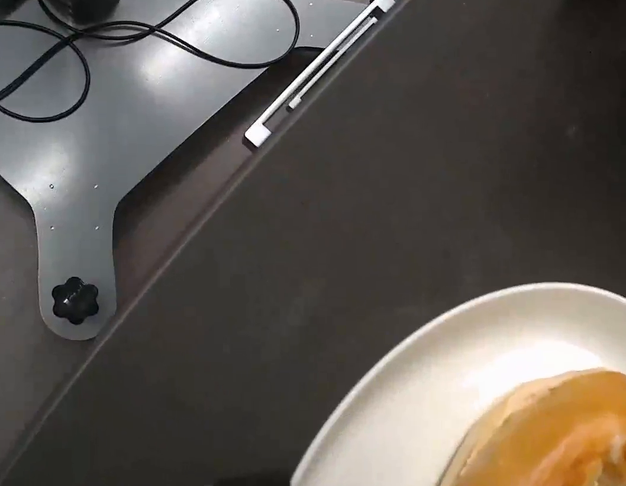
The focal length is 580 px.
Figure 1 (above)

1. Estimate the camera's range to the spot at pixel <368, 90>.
0.164 metres
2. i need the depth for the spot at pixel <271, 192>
0.151 metres
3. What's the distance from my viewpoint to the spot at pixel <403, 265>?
0.158 metres
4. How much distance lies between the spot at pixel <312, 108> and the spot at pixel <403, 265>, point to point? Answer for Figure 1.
0.047 metres
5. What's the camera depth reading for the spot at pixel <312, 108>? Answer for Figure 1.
0.158 metres
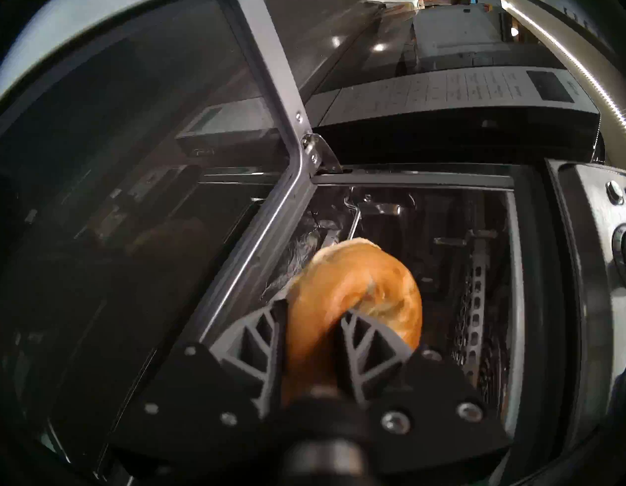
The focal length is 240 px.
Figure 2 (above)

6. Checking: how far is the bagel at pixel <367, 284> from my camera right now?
0.112 metres
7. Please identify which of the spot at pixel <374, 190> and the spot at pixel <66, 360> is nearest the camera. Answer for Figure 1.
The spot at pixel <374, 190>
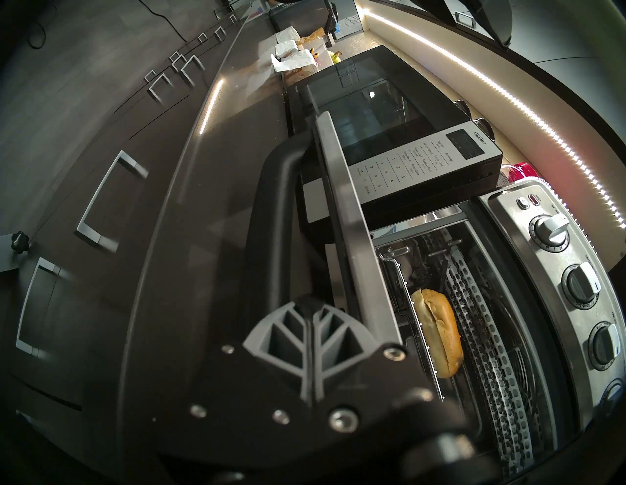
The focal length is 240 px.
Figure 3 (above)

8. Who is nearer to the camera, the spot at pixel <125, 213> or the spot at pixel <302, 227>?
The spot at pixel <125, 213>
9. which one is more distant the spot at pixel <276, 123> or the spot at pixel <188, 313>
The spot at pixel <276, 123>
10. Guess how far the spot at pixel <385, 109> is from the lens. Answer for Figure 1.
0.165 metres
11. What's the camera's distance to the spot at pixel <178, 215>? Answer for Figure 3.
0.137 metres
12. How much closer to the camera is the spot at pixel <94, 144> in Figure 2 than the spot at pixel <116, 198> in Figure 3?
0.079 metres
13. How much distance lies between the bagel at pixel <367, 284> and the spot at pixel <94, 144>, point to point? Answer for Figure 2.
0.179 metres
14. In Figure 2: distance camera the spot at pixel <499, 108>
0.153 metres
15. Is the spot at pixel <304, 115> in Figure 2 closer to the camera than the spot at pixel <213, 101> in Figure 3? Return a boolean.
True
